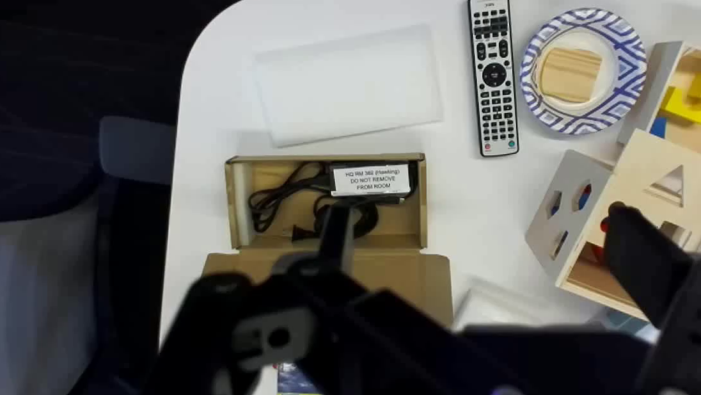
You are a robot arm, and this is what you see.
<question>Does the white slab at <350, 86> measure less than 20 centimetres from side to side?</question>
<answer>Yes</answer>
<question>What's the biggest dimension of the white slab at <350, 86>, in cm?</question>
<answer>Approximately 25 centimetres</answer>
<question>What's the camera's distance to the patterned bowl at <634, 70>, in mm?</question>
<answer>Approximately 571 millimetres</answer>
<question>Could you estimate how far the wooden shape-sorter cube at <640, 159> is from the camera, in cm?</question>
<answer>Approximately 50 centimetres</answer>
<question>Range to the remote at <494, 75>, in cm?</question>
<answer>Approximately 59 centimetres</answer>
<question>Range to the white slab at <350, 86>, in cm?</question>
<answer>Approximately 62 centimetres</answer>
